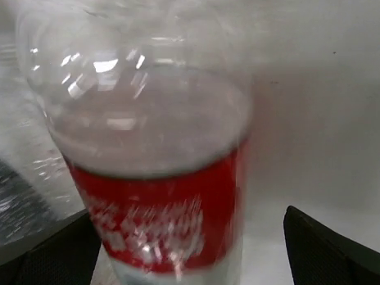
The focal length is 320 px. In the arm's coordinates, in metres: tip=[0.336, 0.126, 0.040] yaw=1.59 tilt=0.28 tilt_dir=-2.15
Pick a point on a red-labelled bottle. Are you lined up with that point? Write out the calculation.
Red-labelled bottle: at (160, 210)
Where the gripper would land: (193, 209)
Error right in the picture ≈ 0.002 m
Error up in the picture ≈ 0.041 m
Picture right, in the arm's axes = (cos(yaw), sin(yaw)) = (cos(1.59), sin(1.59)) = (-0.019, 1.000)
Picture up, in the arm's axes = (-sin(yaw), cos(yaw)) = (-1.000, -0.019)
Move = error right × picture right + error up × picture up = 0.002 × (-0.019, 1.000) + 0.041 × (-1.000, -0.019) = (-0.041, 0.001) m
New position = tip + move = (0.336, 0.126) + (-0.041, 0.001) = (0.295, 0.127) m
Distance to move = √((-0.041)² + 0.001²) = 0.041 m
Lined up (within 0.02 m)? 0.041 ≥ 0.02, so no
